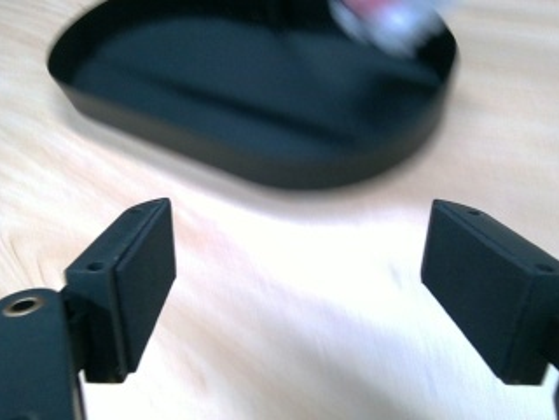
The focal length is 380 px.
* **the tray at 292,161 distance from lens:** 177mm
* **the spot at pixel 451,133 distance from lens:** 209mm
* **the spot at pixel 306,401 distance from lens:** 144mm
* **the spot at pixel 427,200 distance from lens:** 187mm
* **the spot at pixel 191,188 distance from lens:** 217mm
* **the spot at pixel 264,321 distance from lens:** 165mm
